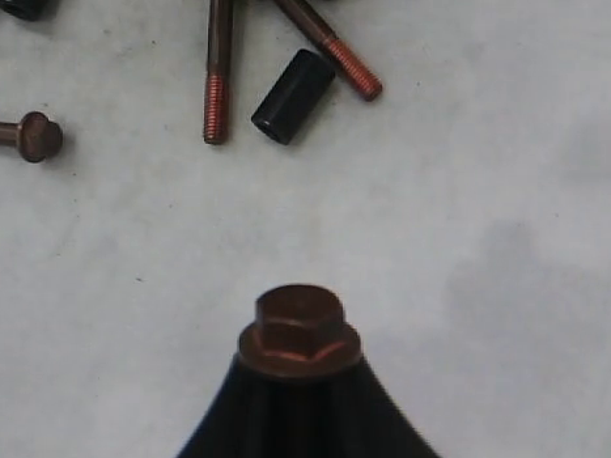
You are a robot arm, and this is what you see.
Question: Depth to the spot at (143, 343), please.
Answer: I'd estimate 23.4 cm.

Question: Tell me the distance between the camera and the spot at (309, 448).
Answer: Approximately 10.1 cm.

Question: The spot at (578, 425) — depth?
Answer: Around 21.8 cm.

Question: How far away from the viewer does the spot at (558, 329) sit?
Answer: Roughly 22.3 cm from the viewpoint.

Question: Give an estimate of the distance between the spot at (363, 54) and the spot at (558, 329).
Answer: roughly 12.1 cm

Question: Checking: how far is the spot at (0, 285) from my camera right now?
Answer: Estimated at 24.1 cm.

